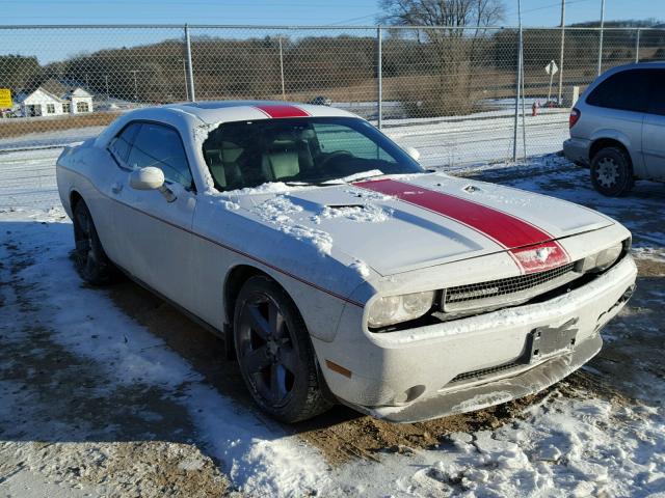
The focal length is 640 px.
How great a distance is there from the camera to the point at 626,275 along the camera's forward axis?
11.2 ft

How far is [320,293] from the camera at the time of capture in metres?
2.71

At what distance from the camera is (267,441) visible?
3018 mm

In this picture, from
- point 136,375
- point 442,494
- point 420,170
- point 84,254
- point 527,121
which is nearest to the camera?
point 442,494

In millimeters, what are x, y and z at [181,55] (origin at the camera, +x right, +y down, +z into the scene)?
(-2337, -2995, 9953)

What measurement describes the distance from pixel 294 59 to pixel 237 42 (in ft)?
4.01

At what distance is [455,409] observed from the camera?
2807 mm

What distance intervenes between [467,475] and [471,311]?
70 cm

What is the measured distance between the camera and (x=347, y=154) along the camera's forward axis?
437 centimetres

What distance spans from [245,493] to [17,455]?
1167mm

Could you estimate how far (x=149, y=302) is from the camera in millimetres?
5098

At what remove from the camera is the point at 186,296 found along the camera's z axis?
3875mm

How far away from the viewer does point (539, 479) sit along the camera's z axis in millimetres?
2691

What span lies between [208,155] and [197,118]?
16.0 inches

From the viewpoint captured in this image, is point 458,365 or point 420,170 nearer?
point 458,365

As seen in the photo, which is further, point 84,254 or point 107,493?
point 84,254

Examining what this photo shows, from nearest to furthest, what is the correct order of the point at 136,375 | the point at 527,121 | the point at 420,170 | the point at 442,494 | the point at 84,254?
the point at 442,494 < the point at 136,375 < the point at 420,170 < the point at 84,254 < the point at 527,121

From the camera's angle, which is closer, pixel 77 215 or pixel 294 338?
pixel 294 338

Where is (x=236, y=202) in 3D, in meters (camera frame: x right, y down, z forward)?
(-0.53, -0.25, 3.55)

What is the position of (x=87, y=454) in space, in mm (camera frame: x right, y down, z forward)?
(-1140, 961, 3000)

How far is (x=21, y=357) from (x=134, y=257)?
3.14ft

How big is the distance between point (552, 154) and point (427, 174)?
9394mm

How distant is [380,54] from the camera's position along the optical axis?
10.3m
